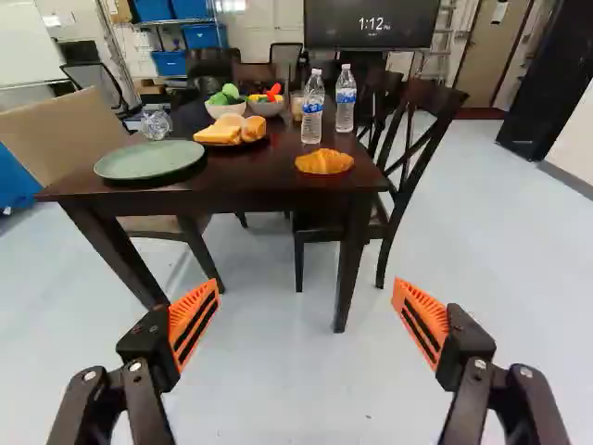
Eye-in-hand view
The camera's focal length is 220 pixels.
distance from camera to the empty pale green plate at x=150, y=159 (inches)?
Answer: 23.2
closer one? the golden croissant at x=325, y=161 / point x=506, y=53
Answer: golden croissant at x=325, y=161
Which has the lower depth value, point x=539, y=254 or the table at x=249, y=189?
Answer: table at x=249, y=189
Is the gap between the camera and point x=82, y=120 smaller than 70 inches? (yes/no)
Answer: yes
How far away from the viewer does point x=236, y=286 sit (inches)?
Answer: 43.6
What distance is point x=463, y=422 from the camera at (inches)?
Answer: 3.2
Could you estimate how far point x=359, y=357 is from the camera (inches)?
Answer: 34.6
Now find how far the empty pale green plate at x=150, y=159 is from point x=463, y=422. Answer in inches.
Answer: 29.3
